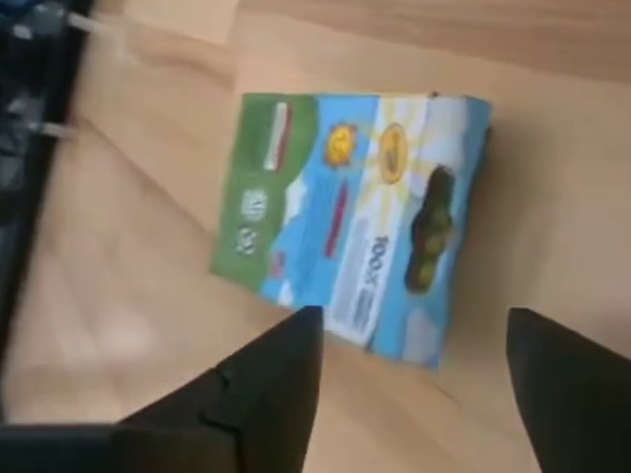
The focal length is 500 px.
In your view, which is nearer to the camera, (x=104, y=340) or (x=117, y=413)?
(x=117, y=413)

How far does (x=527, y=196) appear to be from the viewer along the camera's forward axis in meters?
0.134

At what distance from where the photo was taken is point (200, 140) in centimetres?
29.4

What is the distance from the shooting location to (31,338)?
0.528m

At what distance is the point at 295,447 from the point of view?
0.084m

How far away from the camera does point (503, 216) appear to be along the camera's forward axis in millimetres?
139

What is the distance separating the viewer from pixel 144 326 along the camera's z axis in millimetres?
323

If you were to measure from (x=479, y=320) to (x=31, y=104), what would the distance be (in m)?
0.526

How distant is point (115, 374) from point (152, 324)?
65mm

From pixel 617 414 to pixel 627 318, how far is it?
0.192 feet

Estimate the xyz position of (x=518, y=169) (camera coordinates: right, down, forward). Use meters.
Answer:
(0.058, -0.019, 0.137)

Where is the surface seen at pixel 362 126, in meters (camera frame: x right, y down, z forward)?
(0.014, -0.033, 0.150)

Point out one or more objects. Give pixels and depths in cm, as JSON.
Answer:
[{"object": "crayon box", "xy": [352, 222], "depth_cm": 14.8}]

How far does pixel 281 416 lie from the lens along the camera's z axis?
7.6 cm

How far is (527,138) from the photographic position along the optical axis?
13.5 cm

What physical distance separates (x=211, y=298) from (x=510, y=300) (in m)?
0.168

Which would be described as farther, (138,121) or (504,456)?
(138,121)

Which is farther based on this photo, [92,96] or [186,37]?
[92,96]
